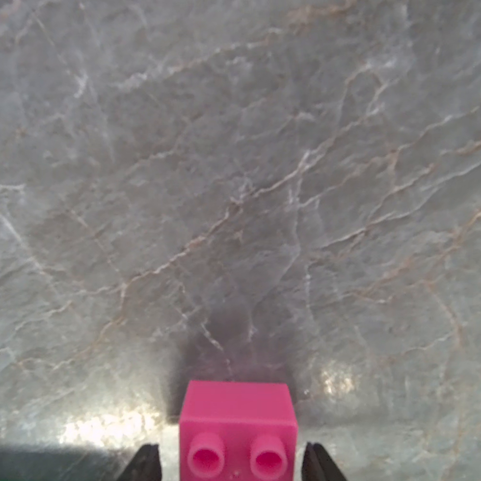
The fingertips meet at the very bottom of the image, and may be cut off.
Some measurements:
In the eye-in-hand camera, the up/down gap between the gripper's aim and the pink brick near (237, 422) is 18 millimeters up.
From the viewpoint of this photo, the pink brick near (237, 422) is 85 millimeters away.
